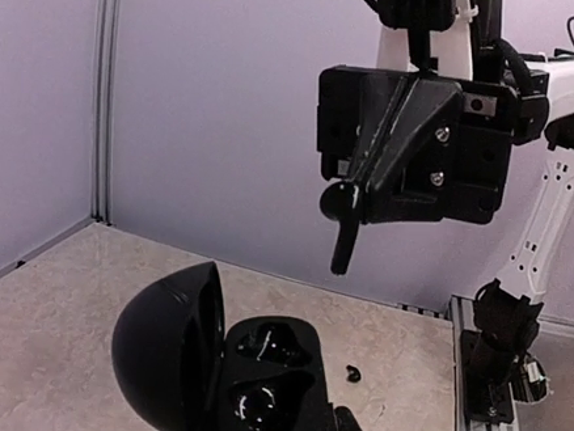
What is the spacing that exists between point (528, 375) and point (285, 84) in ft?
2.012

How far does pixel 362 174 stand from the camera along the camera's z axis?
158mm

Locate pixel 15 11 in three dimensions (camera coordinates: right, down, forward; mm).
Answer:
(-417, -314, 580)

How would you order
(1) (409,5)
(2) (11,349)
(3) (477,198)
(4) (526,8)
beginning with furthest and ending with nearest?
(4) (526,8) → (2) (11,349) → (3) (477,198) → (1) (409,5)

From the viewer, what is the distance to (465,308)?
0.787m

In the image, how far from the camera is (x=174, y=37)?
78.5cm

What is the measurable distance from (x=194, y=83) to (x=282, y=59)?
0.171 meters

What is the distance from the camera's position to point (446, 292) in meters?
0.828

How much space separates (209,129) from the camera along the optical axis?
0.830 meters

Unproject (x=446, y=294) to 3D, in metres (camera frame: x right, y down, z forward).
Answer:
(0.299, 0.148, 0.828)

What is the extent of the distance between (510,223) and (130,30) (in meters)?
0.785

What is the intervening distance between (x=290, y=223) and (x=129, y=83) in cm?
41.4

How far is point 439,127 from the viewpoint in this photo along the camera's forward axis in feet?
0.598

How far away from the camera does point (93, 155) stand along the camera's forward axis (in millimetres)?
892

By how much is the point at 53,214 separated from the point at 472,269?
0.791m

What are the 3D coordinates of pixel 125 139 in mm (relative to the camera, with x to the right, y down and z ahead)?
(-326, -152, 887)

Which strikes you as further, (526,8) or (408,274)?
(408,274)

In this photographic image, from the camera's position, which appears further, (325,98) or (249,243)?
(249,243)

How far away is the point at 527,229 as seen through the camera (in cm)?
53.2

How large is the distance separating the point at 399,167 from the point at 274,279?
0.646 m

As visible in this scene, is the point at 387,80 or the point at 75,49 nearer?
the point at 387,80

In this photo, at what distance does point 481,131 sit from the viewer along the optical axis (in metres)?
0.203

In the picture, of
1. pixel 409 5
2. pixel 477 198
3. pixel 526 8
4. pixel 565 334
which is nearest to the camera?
pixel 409 5
